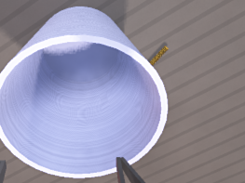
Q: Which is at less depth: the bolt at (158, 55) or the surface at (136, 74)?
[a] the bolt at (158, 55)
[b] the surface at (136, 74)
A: b
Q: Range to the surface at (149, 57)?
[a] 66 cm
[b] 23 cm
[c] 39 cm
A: b
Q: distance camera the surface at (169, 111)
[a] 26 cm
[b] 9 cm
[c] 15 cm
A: a
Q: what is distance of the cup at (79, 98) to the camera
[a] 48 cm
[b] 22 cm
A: b
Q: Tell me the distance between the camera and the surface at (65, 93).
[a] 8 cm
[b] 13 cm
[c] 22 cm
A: c
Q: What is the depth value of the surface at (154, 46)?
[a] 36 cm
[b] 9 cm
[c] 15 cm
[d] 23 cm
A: d
